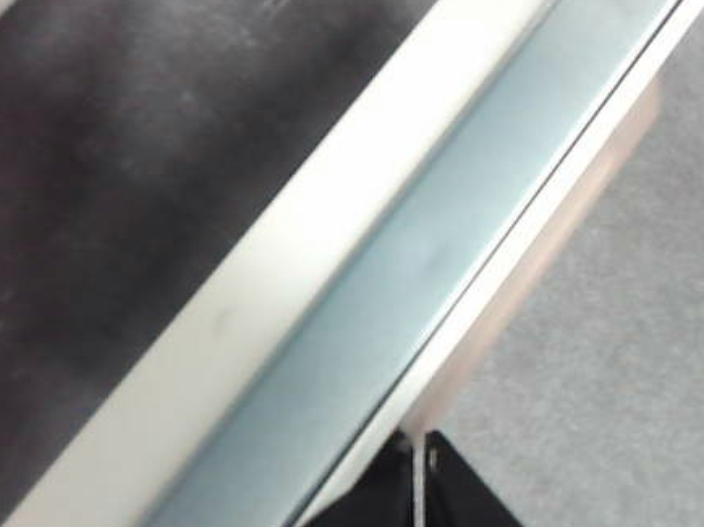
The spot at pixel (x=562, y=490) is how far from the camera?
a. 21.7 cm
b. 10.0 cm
a
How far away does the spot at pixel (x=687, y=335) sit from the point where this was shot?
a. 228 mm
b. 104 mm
a
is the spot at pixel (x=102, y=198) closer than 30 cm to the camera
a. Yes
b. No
a
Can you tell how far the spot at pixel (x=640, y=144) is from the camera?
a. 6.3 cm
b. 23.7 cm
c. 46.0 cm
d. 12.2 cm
b
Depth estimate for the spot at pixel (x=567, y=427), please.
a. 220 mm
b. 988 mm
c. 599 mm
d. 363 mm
a
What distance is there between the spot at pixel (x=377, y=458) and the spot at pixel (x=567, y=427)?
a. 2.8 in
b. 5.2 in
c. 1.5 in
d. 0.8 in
b
